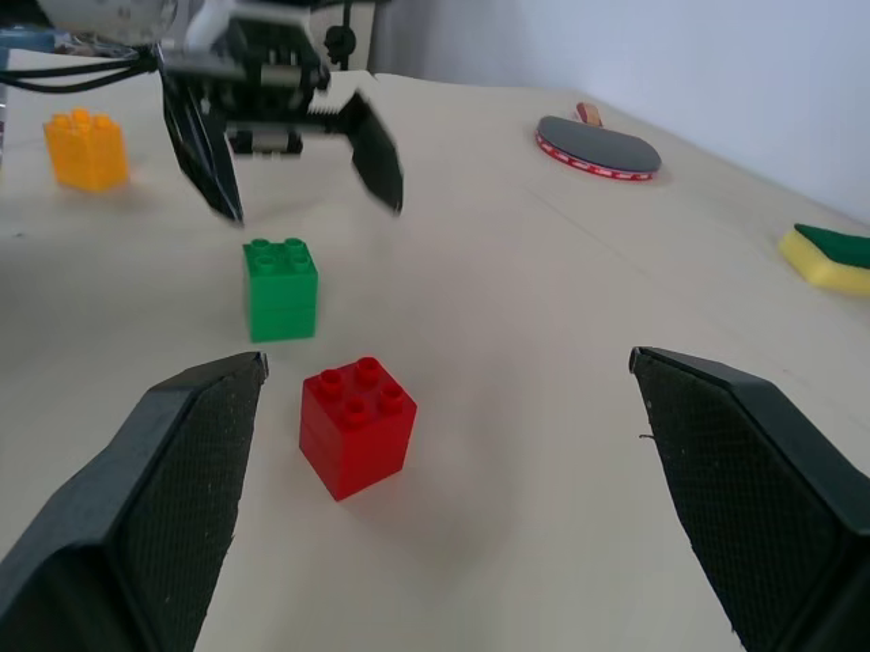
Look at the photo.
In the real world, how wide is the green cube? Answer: 3.2 centimeters
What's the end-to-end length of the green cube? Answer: 4.7 centimeters
